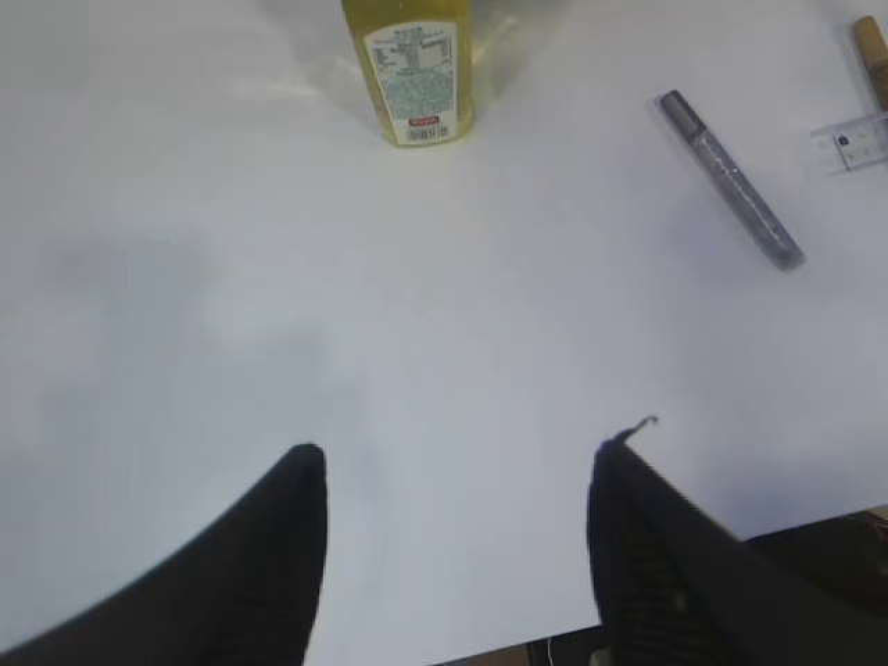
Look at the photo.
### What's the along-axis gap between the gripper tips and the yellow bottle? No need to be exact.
238mm

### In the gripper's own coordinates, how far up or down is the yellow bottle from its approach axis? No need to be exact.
Up: 75mm

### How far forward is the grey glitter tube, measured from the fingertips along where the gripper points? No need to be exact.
293mm

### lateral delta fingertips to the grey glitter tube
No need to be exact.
Right: 179mm

